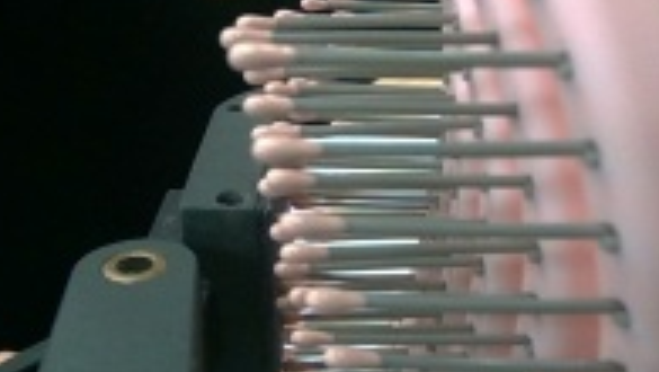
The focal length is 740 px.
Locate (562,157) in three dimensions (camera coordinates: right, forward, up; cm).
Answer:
(2.0, 6.2, 0.2)

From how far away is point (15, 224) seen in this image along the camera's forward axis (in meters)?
1.132

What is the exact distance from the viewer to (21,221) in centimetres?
113.6

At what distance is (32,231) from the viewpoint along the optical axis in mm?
1145

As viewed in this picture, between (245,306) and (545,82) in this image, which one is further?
(245,306)

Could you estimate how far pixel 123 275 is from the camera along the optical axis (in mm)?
75

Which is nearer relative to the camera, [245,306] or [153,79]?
[245,306]

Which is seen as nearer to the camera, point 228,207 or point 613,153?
point 613,153

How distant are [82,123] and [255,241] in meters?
1.167

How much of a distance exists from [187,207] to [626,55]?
1.99 inches

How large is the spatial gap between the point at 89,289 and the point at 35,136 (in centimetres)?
115.6

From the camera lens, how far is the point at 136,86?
122.8cm

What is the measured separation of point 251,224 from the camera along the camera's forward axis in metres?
0.084

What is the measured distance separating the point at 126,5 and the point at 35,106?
225 mm

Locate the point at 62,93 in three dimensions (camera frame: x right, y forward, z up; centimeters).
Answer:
(-42.1, 115.9, 14.7)

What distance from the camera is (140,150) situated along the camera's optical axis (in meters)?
1.239

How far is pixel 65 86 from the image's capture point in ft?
3.814

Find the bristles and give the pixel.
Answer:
[386,167]
